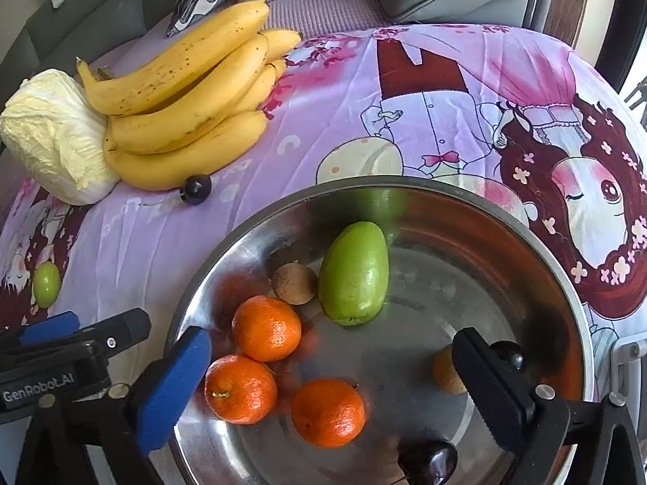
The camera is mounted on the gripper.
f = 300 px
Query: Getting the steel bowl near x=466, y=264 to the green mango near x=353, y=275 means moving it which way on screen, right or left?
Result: left
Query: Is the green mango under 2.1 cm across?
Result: no
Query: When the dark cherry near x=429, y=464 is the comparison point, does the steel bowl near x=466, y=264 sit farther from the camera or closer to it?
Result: farther
